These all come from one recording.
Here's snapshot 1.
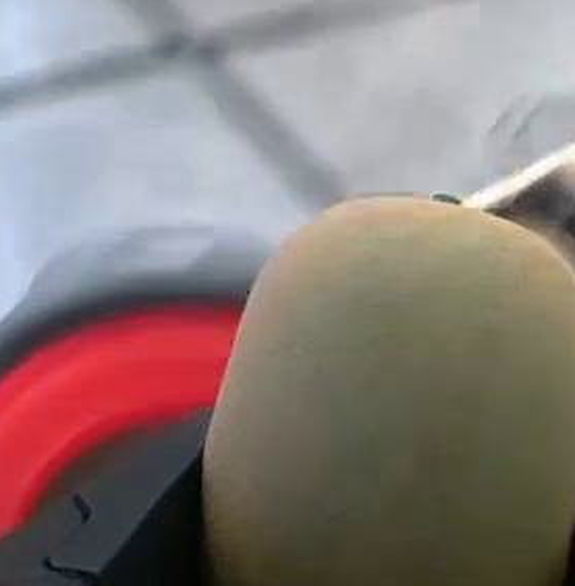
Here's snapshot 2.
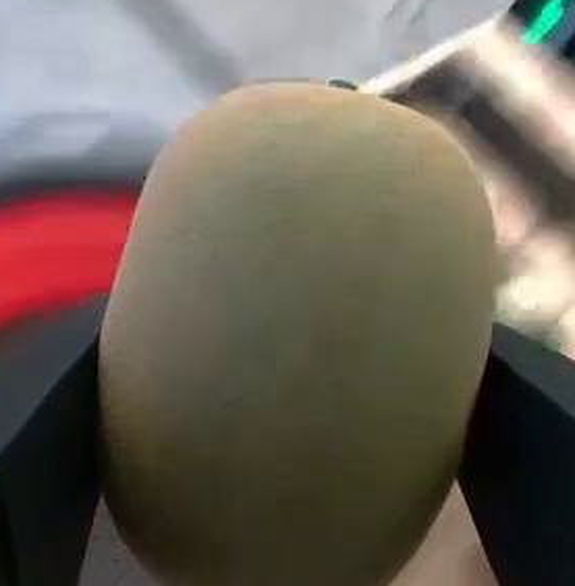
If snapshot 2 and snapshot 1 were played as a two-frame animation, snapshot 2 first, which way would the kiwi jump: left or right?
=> right
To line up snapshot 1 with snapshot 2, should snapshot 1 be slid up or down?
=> up
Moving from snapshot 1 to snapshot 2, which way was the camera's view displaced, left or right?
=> right
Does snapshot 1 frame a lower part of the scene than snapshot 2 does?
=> no
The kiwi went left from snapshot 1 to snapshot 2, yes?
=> yes
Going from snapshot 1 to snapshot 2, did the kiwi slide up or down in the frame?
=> up
